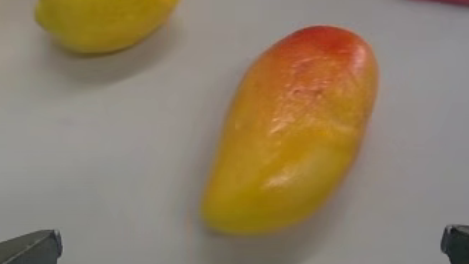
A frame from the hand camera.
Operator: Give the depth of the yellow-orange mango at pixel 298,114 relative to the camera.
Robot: About 21.3 centimeters from the camera.
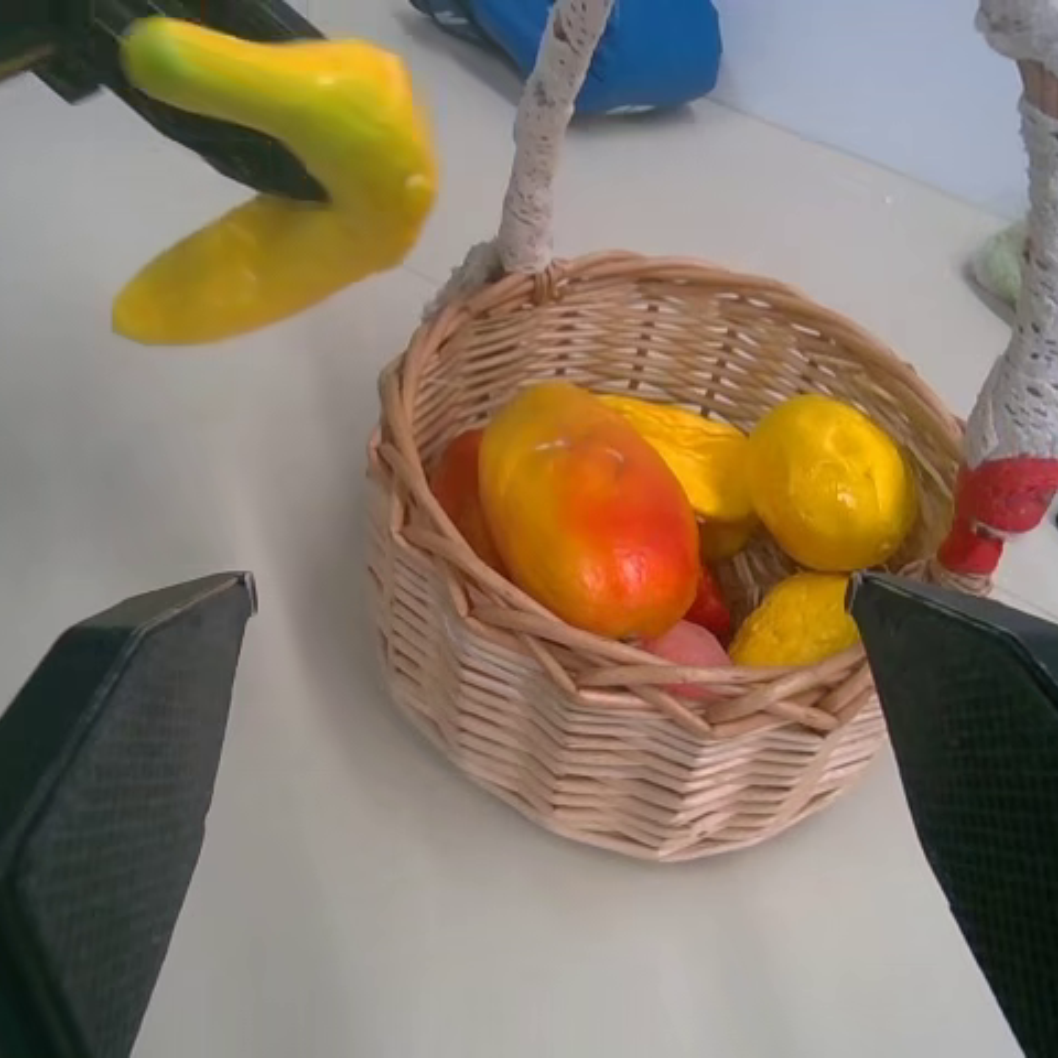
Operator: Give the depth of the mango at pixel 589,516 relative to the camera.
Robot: About 23.9 centimeters from the camera.
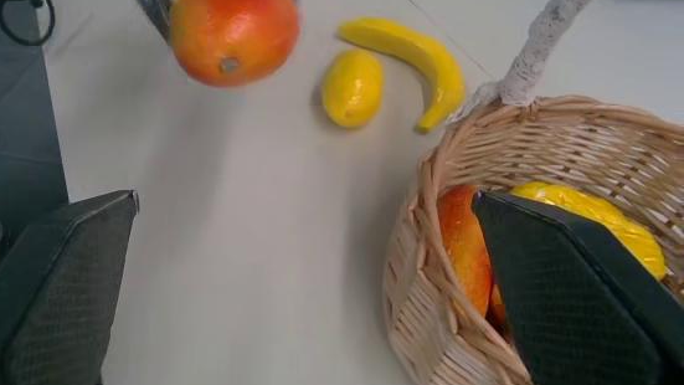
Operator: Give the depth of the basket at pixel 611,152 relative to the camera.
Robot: About 30.0 centimeters from the camera.
